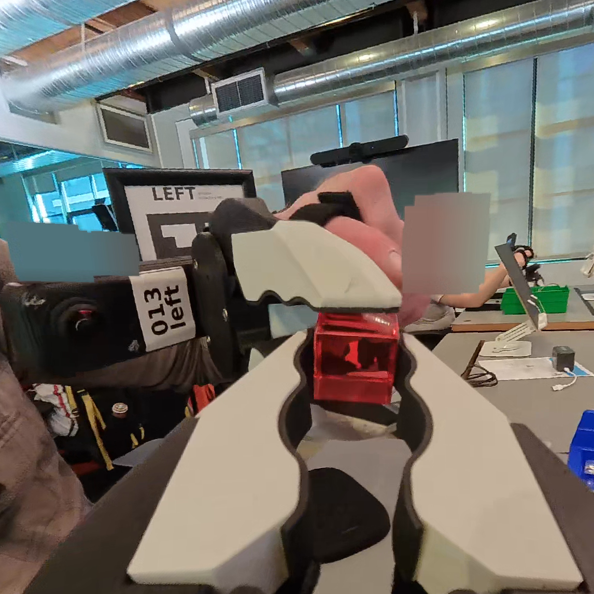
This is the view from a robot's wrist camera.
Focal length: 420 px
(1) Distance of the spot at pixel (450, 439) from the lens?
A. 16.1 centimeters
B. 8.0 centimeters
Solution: B
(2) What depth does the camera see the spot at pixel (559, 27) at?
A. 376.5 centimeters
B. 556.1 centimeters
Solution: A
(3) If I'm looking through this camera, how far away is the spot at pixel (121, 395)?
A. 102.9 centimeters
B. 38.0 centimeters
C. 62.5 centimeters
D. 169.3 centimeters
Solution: D
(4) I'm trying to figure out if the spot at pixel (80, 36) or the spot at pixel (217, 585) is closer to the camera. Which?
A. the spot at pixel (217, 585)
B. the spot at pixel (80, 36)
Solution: A
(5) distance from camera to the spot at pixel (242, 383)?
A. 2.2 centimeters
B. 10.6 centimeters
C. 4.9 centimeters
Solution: B
